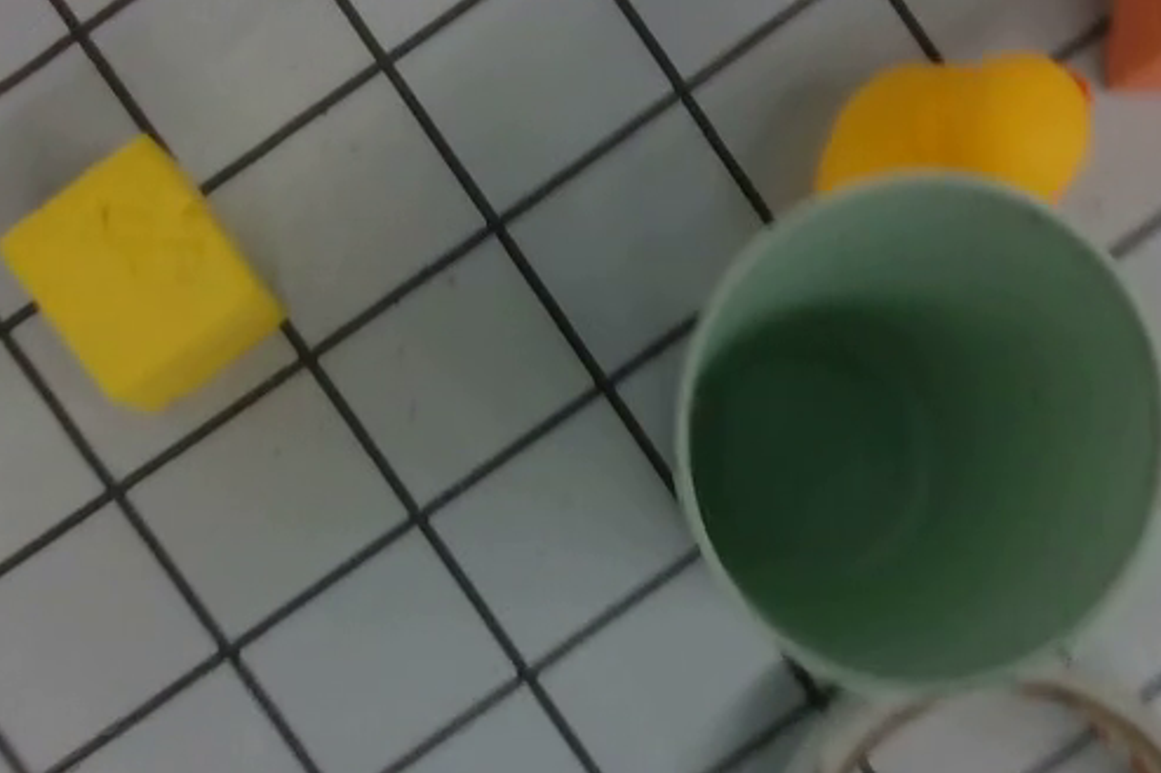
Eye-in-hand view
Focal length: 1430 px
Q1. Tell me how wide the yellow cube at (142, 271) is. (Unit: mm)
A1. 38

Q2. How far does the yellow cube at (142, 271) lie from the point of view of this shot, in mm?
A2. 280

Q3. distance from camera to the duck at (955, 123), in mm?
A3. 275

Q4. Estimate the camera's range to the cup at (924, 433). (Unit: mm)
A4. 303

